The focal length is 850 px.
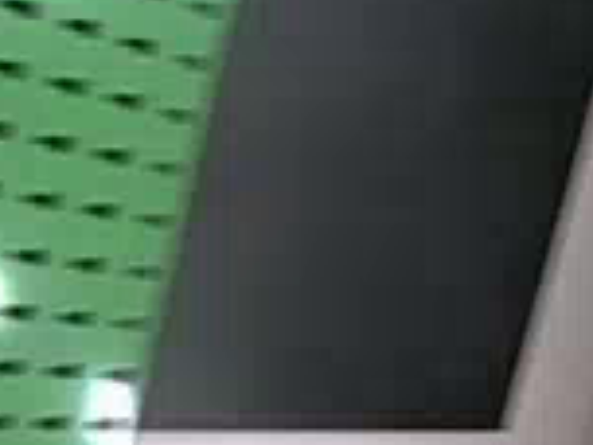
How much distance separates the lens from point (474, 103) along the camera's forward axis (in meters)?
1.073

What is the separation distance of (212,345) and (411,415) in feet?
1.071

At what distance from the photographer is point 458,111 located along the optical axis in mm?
1063

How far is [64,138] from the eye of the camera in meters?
0.762

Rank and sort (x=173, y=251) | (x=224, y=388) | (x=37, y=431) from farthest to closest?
(x=224, y=388) → (x=173, y=251) → (x=37, y=431)

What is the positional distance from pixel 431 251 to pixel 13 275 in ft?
1.715

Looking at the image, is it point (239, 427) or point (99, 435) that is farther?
point (239, 427)

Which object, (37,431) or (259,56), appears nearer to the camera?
(37,431)

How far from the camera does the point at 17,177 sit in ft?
2.456

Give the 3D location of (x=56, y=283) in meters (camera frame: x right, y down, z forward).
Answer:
(-0.205, 0.054, 0.782)

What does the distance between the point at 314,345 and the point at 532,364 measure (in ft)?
1.386

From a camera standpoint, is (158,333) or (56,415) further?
(158,333)

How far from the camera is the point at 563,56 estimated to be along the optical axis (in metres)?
1.137

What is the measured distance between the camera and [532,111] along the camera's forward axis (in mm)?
1129

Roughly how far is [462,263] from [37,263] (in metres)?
0.561

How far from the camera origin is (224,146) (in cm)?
91.5

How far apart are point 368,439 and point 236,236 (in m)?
0.358

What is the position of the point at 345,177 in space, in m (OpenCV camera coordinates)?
(0.060, -0.052, 0.996)

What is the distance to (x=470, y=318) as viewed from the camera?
1.144 m

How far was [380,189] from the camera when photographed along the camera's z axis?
1026 millimetres

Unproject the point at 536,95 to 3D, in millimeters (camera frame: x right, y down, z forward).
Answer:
(329, -174, 1126)

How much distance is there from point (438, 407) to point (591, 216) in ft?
1.290

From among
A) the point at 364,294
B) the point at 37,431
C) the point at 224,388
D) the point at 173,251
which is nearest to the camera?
the point at 37,431
